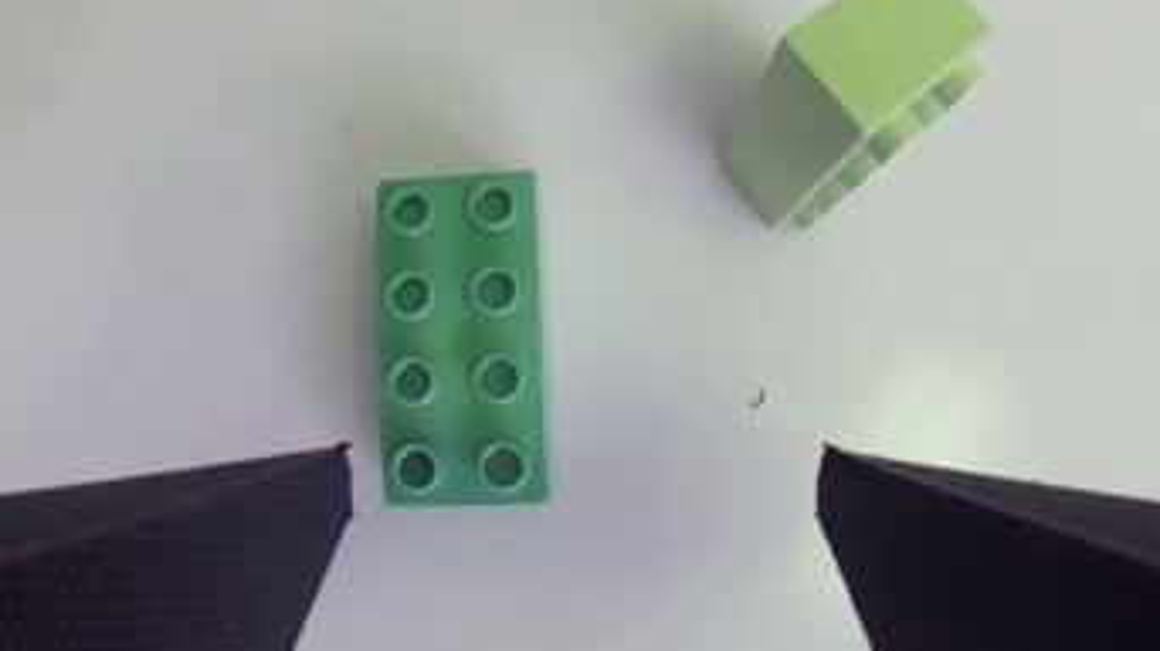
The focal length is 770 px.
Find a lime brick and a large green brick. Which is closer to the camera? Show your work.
Lime brick: pixel (859, 89), depth: about 10.3 cm
Large green brick: pixel (459, 337), depth: about 14.0 cm
Depths: 10.3 < 14.0
Answer: lime brick
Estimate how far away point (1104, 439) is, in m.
0.154
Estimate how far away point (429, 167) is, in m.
0.167
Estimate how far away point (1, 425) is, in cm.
15.7
